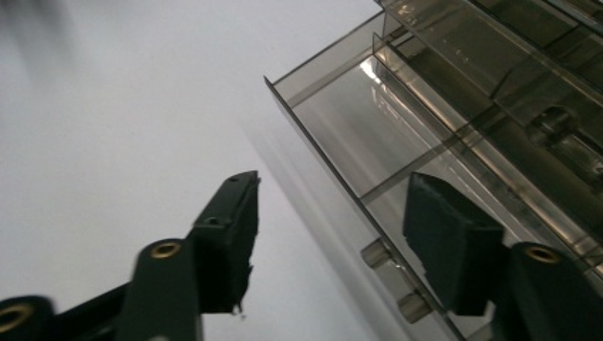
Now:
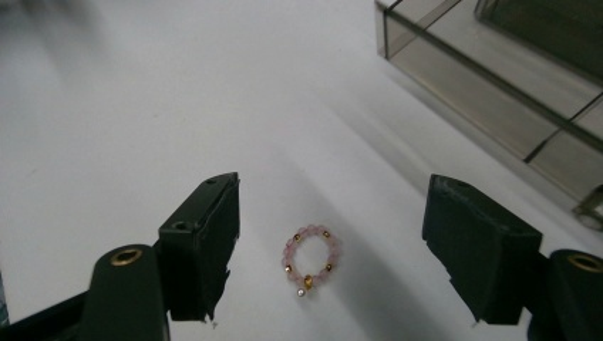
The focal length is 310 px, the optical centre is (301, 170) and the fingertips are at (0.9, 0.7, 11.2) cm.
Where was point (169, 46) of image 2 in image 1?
[129, 60]
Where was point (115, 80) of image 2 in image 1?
[79, 87]
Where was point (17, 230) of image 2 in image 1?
out of view
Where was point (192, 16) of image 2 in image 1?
[152, 34]
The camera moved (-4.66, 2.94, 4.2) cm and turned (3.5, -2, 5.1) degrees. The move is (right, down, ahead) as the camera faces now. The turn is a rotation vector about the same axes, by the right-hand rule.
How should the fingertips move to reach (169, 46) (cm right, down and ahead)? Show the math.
Match in image 1: (129, 60)
Lens distortion: small
With the camera's turn undone = (129, 60) rotated by (-3.5, 2, -5.1) degrees = (138, 97)
Shift in y = 97 - 46 = 51 px
Pixels from centre = 97 - 170 = -73 px
Depth = (focal length * move down - pixels from centre * move ahead) / shift = (310 * 2.94 - (-73) * 4.2) / 51 = (911.4 - (-306.6)) / 51 = 1218 / 51 = 23.9 cm
Right of the camera = (x - centre x) * depth / focal length = (169 - 301) * 23.9 / 310 = -10.2 cm
Down from the camera = (y - centre y) * depth / focal length = (46 - 170) * 23.9 / 310 = -9.6 cm
Offset = (right, down, depth) - fingertips = (-10.2, -9.6, 23.9) - (0.9, 0.7, 11.2) = (-11.1, -10.3, 12.7) cm
Is that point where the fingertips would close? no
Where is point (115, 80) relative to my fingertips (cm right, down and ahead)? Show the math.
Match in image 1: (79, 87)
Lens distortion: small
With the camera's turn undone = (79, 87) rotated by (-3.5, 2, -5.1) degrees = (92, 127)
Shift in y = 127 - 80 = 47 px
Pixels from centre = 127 - 170 = -43 px
Depth = (focal length * move down - pixels from centre * move ahead) / shift = (310 * 2.94 - (-43) * 4.2) / 47 = (911.4 - (-180.6)) / 47 = 1092 / 47 = 23.2 cm
Right of the camera = (x - centre x) * depth / focal length = (115 - 301) * 23.2 / 310 = -13.9 cm
Down from the camera = (y - centre y) * depth / focal length = (80 - 170) * 23.2 / 310 = -6.7 cm
Offset = (right, down, depth) - fingertips = (-13.9, -6.7, 23.2) - (0.9, 0.7, 11.2) = (-14.8, -7.4, 12.0) cm
Is that point where the fingertips would close? no
